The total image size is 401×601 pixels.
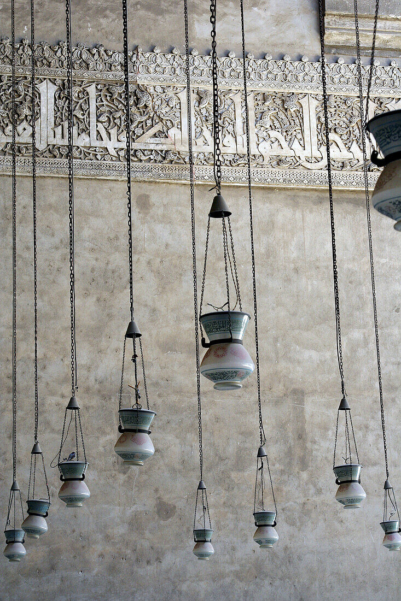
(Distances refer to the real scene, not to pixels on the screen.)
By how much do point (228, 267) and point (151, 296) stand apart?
2.36ft

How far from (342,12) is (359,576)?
514cm

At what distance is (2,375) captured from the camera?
1209 cm

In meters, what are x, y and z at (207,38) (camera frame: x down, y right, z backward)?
(-2.36, 0.06, -13.93)

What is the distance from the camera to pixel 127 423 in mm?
7524

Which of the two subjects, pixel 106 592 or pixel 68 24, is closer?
pixel 68 24

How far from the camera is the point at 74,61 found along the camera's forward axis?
13458 millimetres

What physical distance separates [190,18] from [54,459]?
4.41 metres

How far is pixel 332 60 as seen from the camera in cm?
1430

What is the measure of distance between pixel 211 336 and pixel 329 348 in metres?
7.29

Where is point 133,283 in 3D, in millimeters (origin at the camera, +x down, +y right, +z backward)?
(-137, -549, -12722)

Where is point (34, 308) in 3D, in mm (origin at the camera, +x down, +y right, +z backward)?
(61, -1280, -11937)

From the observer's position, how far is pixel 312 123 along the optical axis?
14.1 meters

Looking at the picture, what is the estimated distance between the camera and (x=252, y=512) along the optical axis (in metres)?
12.2

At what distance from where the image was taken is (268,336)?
1296 centimetres

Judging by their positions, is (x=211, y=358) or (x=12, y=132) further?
(x=12, y=132)

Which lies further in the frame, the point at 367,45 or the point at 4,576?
the point at 367,45

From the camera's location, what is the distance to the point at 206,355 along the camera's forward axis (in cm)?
597

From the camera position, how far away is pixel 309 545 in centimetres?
1219

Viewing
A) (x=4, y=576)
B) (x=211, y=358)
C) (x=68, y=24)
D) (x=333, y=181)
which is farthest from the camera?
(x=333, y=181)

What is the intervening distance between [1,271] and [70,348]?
834mm

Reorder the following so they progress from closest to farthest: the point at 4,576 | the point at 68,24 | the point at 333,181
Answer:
the point at 68,24, the point at 4,576, the point at 333,181

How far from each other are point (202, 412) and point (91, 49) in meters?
3.42
